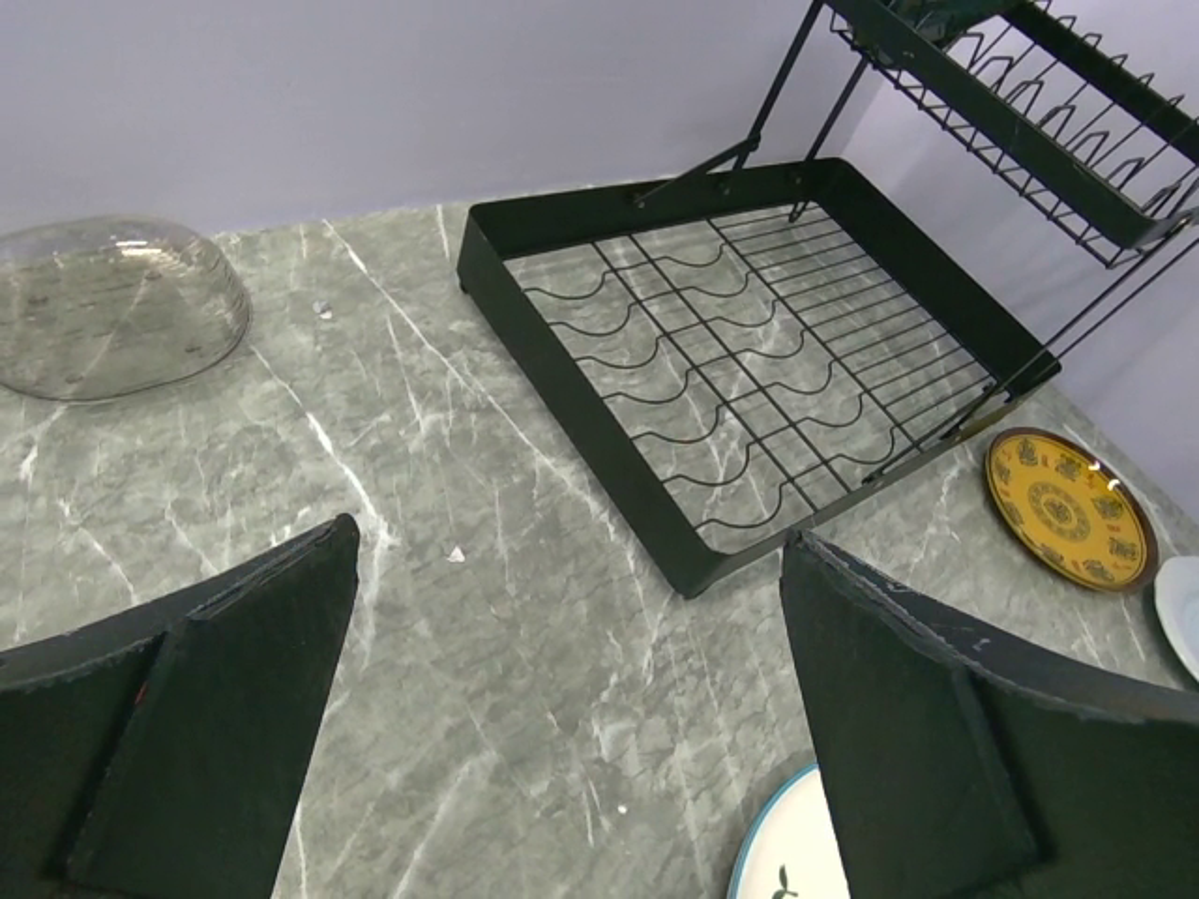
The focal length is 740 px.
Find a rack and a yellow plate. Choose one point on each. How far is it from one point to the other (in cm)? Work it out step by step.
Rack: pixel (746, 341), depth ≈ 56.9 cm
Yellow plate: pixel (1055, 495), depth ≈ 59.3 cm
Difference in the image plane ≈ 28.5 cm
Depth difference = 59.3 - 56.9 = 2.4 cm
Distance = √(difference in the image plane² + depth difference²) = √(28.5² + 2.4²) = 28.6 cm
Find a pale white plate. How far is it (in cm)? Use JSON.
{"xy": [789, 856], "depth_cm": 36.1}
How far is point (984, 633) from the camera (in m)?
0.091
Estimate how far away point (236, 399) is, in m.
0.432
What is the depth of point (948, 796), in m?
0.078
